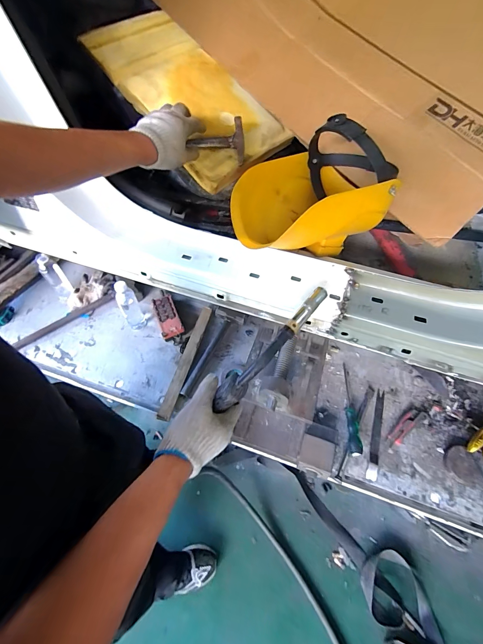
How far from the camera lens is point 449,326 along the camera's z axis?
0.499 meters

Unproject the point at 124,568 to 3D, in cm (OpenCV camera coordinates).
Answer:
(-12.0, 24.8, 37.1)

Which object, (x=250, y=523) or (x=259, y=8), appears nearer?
(x=259, y=8)

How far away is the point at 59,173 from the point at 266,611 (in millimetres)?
1335

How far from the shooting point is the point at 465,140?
58.1 centimetres

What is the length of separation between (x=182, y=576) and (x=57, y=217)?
1132mm

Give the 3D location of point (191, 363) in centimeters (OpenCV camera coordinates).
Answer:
(-14.9, 11.2, 98.3)

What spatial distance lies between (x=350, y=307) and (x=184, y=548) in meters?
1.063

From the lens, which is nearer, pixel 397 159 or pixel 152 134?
pixel 152 134

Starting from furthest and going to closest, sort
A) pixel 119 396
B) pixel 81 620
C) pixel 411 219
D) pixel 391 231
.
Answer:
pixel 119 396, pixel 391 231, pixel 411 219, pixel 81 620

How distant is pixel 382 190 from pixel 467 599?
136.0 cm

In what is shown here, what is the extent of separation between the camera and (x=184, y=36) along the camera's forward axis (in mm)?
661

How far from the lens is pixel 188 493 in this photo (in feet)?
4.249

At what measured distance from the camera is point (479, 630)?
3.505 ft

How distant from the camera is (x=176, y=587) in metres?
1.104

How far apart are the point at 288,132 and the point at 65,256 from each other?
0.629m

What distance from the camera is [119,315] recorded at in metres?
1.100

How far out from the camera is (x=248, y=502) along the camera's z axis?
1.246m

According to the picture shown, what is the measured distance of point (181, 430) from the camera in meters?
0.456

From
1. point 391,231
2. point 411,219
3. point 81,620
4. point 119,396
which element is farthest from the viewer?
point 119,396

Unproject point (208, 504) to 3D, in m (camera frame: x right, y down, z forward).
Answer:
(-0.117, 0.654, 1.271)

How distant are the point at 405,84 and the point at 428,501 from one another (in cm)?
98.8

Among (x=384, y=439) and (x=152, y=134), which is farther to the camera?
(x=384, y=439)
